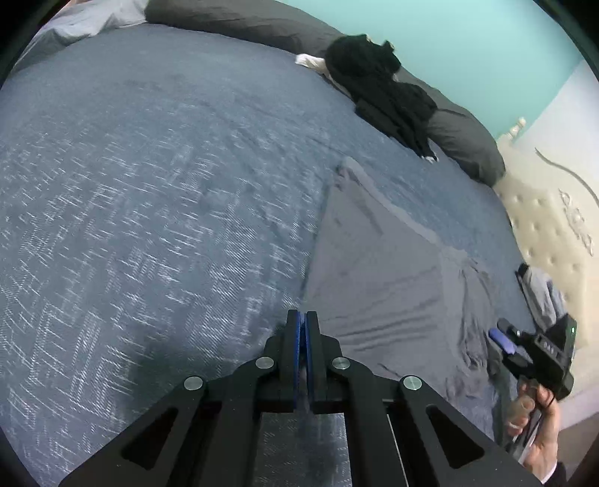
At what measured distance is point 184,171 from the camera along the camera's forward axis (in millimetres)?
152

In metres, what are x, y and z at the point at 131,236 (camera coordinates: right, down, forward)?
(-0.103, -0.011, 0.112)

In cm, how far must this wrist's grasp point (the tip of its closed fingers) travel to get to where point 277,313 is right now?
1.7

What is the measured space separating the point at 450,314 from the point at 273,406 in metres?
0.250

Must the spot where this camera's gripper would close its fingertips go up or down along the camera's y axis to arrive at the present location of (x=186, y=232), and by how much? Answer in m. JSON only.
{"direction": "up", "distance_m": 0.048}

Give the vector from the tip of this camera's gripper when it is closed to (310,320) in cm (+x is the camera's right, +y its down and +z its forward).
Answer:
(0.5, -0.1, -1.5)

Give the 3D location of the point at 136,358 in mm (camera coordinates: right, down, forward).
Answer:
(-84, 53, 87)

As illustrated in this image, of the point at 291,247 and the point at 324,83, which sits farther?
the point at 324,83

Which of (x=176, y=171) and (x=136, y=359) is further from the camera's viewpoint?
(x=176, y=171)

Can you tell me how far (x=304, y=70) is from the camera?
19.92 inches

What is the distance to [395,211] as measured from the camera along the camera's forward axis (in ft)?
0.890

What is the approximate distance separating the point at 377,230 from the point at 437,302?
109mm

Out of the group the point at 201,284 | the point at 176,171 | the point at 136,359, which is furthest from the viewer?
the point at 176,171

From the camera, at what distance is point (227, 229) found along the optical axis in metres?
0.150

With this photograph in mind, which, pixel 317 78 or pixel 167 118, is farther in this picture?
pixel 317 78

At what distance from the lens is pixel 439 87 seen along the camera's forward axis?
2.516ft

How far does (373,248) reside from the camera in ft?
0.689

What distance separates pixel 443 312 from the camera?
0.724 feet

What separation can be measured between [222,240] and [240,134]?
0.419 ft

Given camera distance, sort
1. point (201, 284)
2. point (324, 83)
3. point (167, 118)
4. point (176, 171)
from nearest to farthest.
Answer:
point (201, 284)
point (176, 171)
point (167, 118)
point (324, 83)

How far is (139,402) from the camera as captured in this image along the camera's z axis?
0.246 ft

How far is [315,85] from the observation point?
446mm

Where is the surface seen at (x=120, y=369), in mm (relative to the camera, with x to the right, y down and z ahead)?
(-90, 57, 78)

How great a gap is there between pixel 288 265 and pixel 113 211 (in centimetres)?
12.6

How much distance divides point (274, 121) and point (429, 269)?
262 millimetres

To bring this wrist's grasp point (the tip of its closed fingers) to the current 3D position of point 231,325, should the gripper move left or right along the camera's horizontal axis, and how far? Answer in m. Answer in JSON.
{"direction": "left", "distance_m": 0.039}

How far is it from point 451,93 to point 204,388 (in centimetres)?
138.7
